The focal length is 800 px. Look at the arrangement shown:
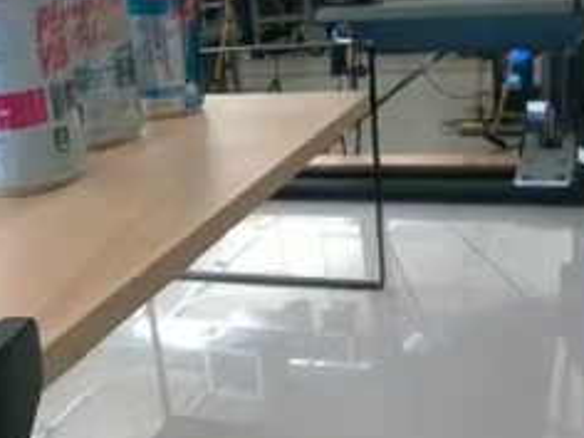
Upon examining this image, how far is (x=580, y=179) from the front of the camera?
0.729m

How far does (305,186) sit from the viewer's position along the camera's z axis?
835 millimetres

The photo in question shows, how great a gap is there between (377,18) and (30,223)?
0.720 meters

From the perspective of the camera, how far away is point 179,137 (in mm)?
473

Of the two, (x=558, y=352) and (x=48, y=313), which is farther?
(x=558, y=352)

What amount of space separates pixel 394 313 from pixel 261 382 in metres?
0.120

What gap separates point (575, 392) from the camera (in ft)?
1.476

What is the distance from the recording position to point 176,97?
1.736 feet

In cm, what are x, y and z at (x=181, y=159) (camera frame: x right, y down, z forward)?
(-5.8, -3.1, 42.0)

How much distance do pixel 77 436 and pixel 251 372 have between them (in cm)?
11.3

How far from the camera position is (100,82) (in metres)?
0.441

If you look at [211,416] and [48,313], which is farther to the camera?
[211,416]

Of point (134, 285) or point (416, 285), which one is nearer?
point (134, 285)

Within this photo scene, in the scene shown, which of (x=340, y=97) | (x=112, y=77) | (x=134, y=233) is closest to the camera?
(x=134, y=233)

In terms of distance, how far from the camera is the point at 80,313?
24.7 cm

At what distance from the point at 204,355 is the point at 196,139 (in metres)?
0.156

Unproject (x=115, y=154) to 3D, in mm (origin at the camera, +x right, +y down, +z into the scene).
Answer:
(-99, -36, 445)

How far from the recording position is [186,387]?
49.7 centimetres

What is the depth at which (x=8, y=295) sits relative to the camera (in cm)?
26.3

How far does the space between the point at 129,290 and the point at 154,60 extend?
274 millimetres

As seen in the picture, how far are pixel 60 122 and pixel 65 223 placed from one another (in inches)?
2.49

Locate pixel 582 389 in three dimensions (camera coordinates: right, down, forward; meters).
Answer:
(0.162, 0.096, 0.452)

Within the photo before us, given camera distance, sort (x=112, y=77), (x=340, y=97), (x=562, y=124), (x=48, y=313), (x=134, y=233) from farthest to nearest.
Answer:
(x=562, y=124) > (x=340, y=97) > (x=112, y=77) > (x=134, y=233) > (x=48, y=313)
